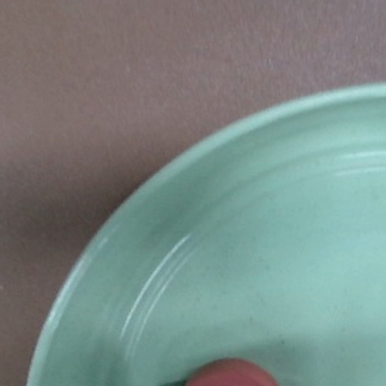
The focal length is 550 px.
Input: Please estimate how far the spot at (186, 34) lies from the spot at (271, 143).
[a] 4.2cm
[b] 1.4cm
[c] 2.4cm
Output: [a]
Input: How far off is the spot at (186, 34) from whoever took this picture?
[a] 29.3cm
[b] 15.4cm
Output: [b]
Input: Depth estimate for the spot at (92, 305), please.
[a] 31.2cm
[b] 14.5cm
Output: [b]
